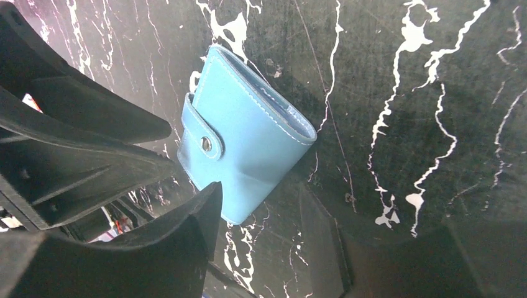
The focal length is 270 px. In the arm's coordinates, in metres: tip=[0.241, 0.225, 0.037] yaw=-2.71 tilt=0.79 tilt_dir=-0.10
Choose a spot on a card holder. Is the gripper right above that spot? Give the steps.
Card holder: pixel (248, 136)
Going straight down, the gripper lands at: (271, 178)
Error right in the picture ~ -0.012 m
Error up in the picture ~ 0.024 m
Picture right, in the arm's axes = (cos(yaw), sin(yaw)) = (cos(-2.71), sin(-2.71)) = (-0.908, -0.418)
Picture up, in the arm's axes = (-sin(yaw), cos(yaw)) = (0.418, -0.908)
Move = error right * picture right + error up * picture up = -0.012 * (-0.908, -0.418) + 0.024 * (0.418, -0.908) = (0.021, -0.017) m
Target = tip + move = (0.241, 0.225) + (0.021, -0.017) = (0.262, 0.208) m
Length of the move = sqrt(0.021**2 + (-0.017)**2) = 0.027 m
Lined up (within 0.02 m)? 0.027 >= 0.02, so no
